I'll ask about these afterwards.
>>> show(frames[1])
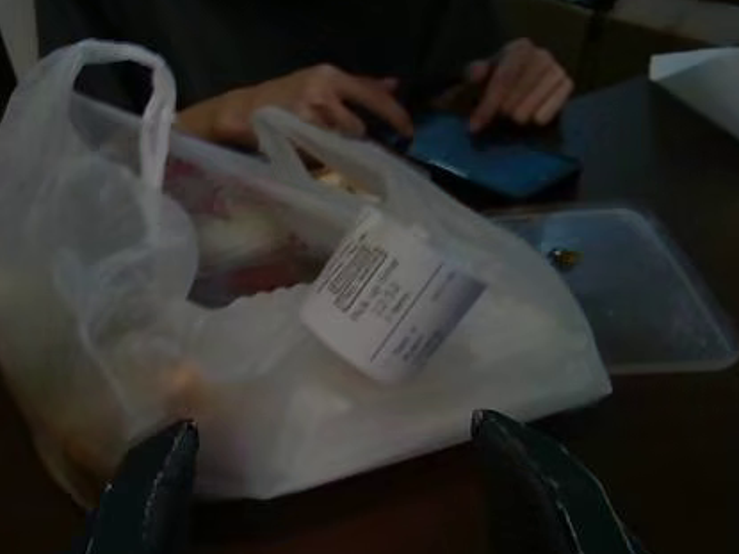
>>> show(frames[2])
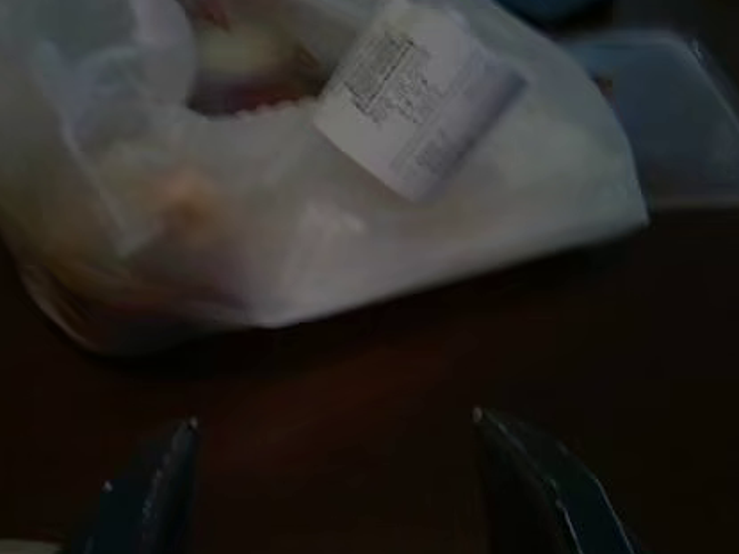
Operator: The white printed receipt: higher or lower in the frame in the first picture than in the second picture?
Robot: Lower.
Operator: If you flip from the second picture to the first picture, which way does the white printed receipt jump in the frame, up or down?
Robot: Down.
